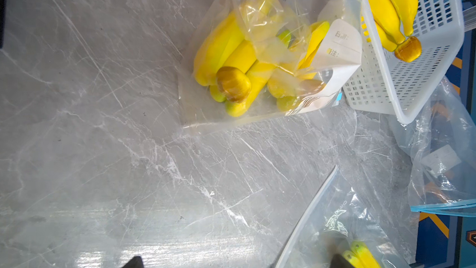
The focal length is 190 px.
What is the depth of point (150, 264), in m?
0.250
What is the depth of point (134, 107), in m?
0.235
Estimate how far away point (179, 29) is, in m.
0.255
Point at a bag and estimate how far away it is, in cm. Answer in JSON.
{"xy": [337, 226], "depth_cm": 42.0}
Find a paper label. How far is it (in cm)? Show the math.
Position in the image: (439, 161)
Opposite edges: (434, 150), (446, 171)
Apparent size = sqrt((446 - 434)^2 + (171 - 150)^2) = 24 px
Physical size ≈ 5.7 cm
Depth = focal length * physical size / apparent size = 190 * 5.7 / 24 = 45.1 cm
